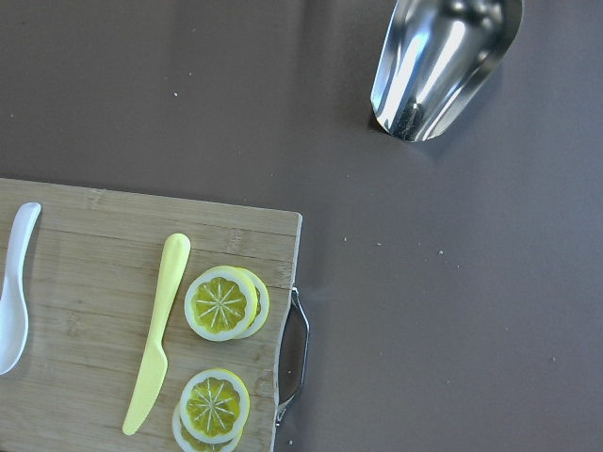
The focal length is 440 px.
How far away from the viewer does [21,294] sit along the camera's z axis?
374 millimetres

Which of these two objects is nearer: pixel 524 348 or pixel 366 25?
pixel 524 348

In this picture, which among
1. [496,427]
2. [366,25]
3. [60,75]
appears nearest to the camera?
[496,427]

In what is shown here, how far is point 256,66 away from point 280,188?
116 mm

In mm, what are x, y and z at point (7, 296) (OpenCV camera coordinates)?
(-254, 62, 374)

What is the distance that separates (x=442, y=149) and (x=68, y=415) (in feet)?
1.291

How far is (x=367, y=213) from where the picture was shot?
0.377 meters

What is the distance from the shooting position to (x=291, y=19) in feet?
1.309

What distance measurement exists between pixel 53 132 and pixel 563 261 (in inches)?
18.53

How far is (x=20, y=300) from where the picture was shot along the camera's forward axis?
374mm

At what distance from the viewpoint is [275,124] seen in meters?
0.392

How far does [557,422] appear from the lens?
1.135ft

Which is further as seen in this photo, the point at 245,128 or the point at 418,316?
the point at 245,128

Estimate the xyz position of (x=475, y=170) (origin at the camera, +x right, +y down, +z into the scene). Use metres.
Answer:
(0.146, -0.046, 0.369)

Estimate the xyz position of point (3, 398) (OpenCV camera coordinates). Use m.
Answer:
(-0.262, 0.153, 0.379)

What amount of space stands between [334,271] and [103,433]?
0.239 meters

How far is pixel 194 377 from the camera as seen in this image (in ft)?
1.166

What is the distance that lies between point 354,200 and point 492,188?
0.115 metres

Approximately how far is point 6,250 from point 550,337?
47.4cm

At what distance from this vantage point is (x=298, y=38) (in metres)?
0.397

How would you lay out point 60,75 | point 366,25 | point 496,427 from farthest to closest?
point 60,75
point 366,25
point 496,427

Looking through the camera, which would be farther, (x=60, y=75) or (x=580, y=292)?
(x=60, y=75)

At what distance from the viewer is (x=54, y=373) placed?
0.376 m
